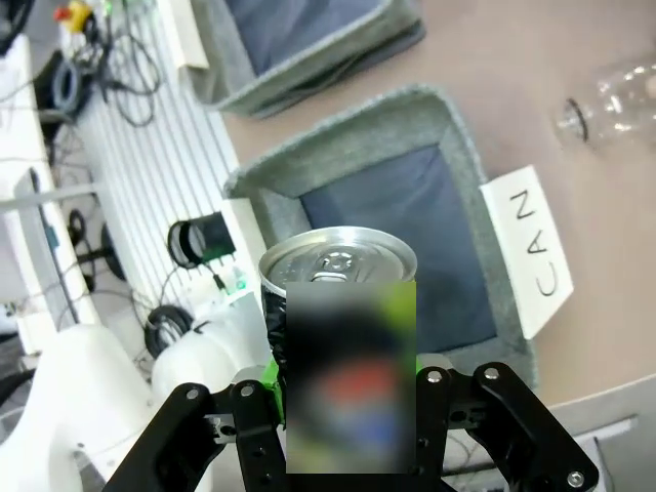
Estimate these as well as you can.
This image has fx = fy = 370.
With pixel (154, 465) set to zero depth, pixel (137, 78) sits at 56.2 centimetres.
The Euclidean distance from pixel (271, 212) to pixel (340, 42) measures 19.2 centimetres.
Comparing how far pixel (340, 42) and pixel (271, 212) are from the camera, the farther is pixel (271, 212).
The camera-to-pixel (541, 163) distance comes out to 31.8 centimetres.
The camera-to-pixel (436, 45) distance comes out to 32.6 centimetres.
